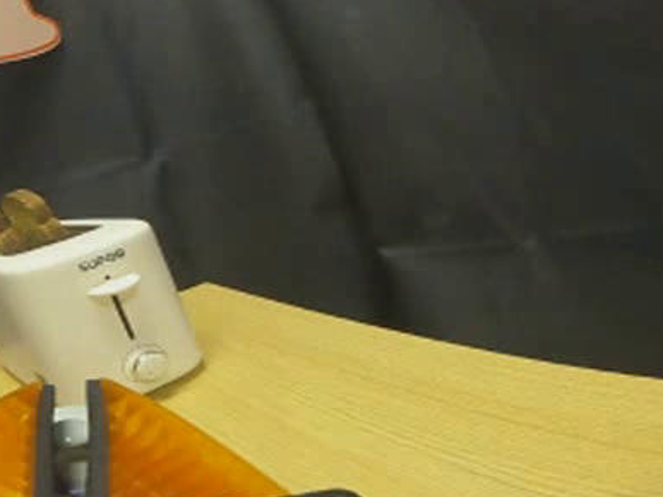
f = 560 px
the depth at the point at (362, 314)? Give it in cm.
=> 62.5 centimetres
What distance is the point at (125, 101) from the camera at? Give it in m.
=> 0.566 metres
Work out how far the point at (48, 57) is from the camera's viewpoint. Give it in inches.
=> 19.6 inches
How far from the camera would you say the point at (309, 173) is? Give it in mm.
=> 586 millimetres
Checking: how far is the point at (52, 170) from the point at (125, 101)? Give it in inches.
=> 4.7 inches
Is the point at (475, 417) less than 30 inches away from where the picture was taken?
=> yep
